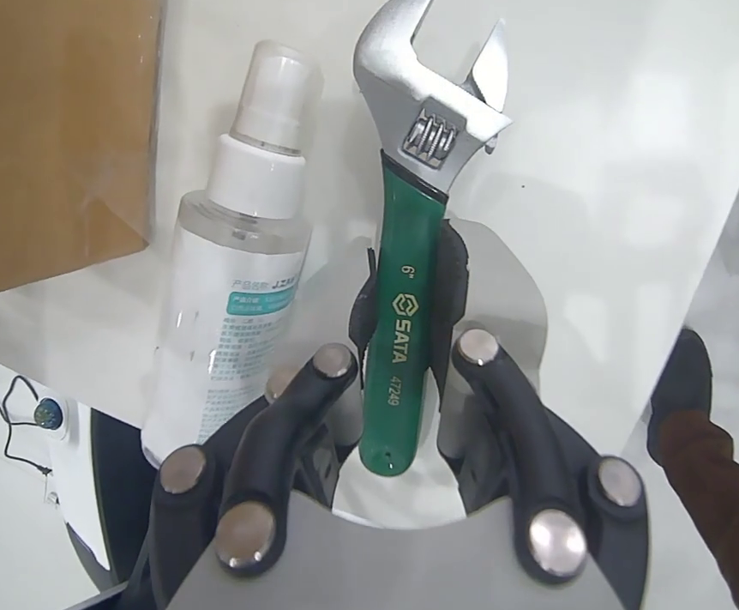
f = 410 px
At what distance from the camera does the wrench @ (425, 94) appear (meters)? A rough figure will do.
It's roughly 0.09 meters from the lens.
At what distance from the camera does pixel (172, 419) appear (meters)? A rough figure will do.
It's roughly 0.14 meters from the lens.
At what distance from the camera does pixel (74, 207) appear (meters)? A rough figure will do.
It's roughly 0.13 meters from the lens.
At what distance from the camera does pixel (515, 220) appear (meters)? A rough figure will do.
It's roughly 0.12 meters from the lens.
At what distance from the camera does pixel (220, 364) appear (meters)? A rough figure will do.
It's roughly 0.13 meters from the lens.
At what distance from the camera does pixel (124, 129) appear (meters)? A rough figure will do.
It's roughly 0.14 meters from the lens.
